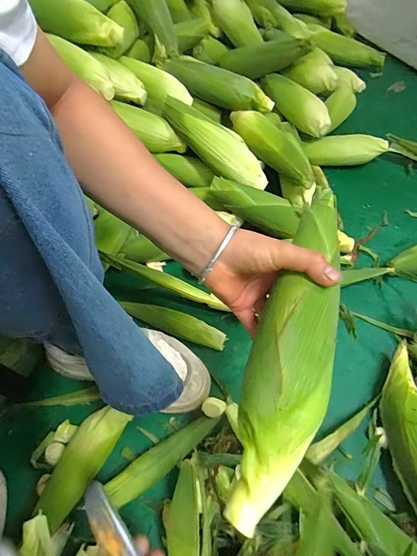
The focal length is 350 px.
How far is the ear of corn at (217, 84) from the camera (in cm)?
72.8
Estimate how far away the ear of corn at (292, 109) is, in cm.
76.2
